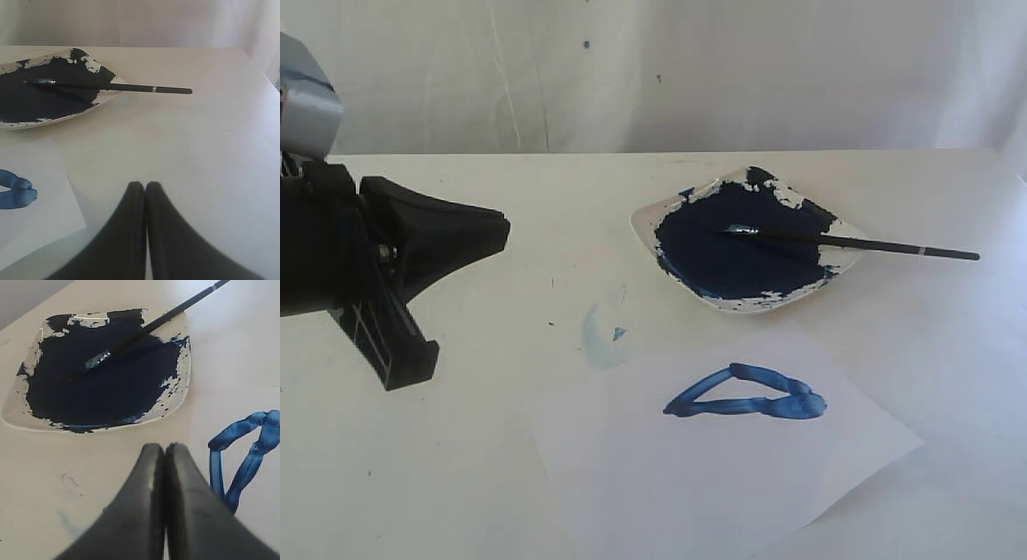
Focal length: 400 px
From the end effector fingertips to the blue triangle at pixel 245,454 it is 0.319 metres.
